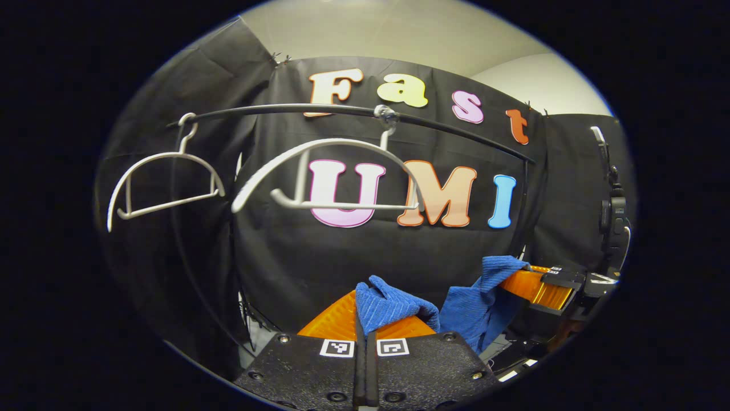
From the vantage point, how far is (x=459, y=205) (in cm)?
71.1

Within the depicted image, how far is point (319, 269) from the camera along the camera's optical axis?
748 mm

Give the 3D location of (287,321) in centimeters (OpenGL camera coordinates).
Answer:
(-42.5, -69.6, -74.0)

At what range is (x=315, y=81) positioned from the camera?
67.7cm

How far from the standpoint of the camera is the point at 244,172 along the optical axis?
0.674 metres

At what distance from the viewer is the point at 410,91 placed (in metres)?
0.661

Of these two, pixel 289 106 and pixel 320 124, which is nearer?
pixel 289 106

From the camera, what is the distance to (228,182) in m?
0.616

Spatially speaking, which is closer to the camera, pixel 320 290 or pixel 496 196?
pixel 496 196

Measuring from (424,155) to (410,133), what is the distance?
0.124 metres

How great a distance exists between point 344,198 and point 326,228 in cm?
15.8

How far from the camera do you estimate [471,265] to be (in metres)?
0.671

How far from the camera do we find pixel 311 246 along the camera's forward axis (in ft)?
2.419

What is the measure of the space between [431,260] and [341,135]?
0.720 metres

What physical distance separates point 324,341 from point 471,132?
3.144 feet

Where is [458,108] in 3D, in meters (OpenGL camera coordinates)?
(0.454, 0.550, -0.682)

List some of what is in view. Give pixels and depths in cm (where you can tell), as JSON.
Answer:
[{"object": "blue ribbed garment", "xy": [456, 308]}, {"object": "black rail", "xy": [353, 111], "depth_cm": 24.7}]
